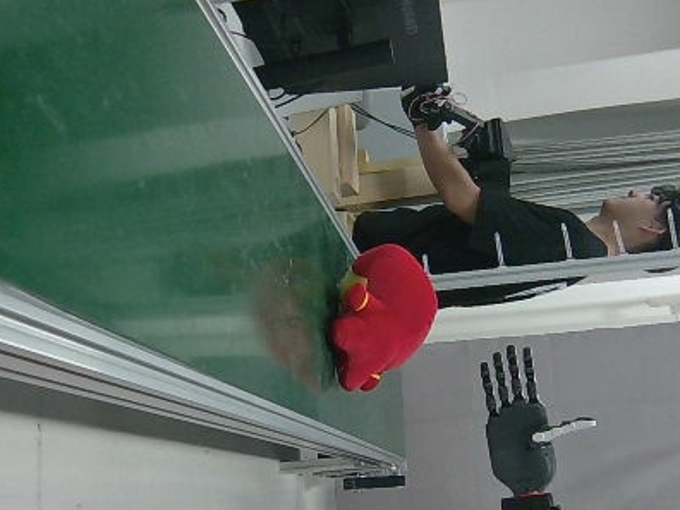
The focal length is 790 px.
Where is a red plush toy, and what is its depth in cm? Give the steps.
Location: (390, 303)
Endpoints: (368, 390), (400, 248)
Size in the image = √((400 - 368)² + (390 - 248)²) = 146 px
Physical size ≈ 17.8 cm
Depth = focal length × physical size / size in the image = 790 × 17.8 / 146 = 96.3 cm
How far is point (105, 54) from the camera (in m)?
0.378
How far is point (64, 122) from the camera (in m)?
0.334
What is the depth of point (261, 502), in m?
1.242
